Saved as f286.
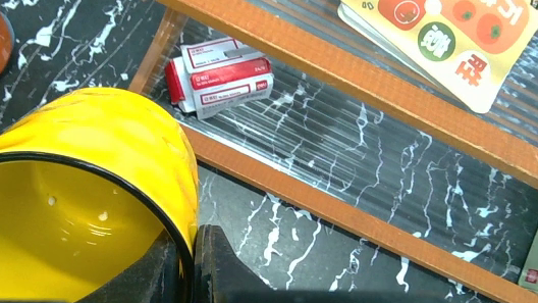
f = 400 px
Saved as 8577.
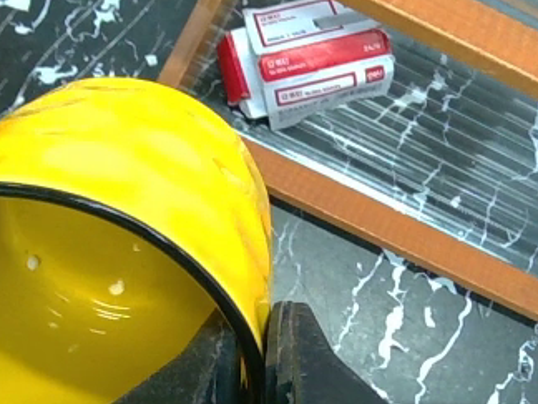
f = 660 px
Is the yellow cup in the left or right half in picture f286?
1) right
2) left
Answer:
2
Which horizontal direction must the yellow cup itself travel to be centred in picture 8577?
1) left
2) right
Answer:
2
